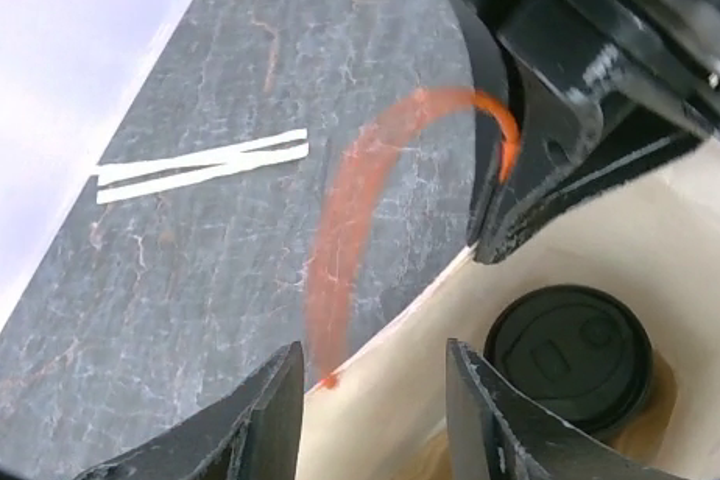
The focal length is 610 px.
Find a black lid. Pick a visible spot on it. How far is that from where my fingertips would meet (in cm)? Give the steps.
Where the fingertips would meet: pixel (373, 357), depth ≈ 14.9 cm
Black lid: pixel (569, 345), depth ≈ 32.5 cm
Forward = object depth − fingertip depth = 32.5 − 14.9 = 17.6 cm
Right of the fingertips ≈ 10.2 cm
Down from the fingertips ≈ 1.5 cm
Straight-line distance = √(forward² + right² + down²) = √(17.6² + 10.2² + 1.5²) = 20.4 cm
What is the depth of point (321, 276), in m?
0.533
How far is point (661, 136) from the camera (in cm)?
17.3
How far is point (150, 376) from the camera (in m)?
0.546
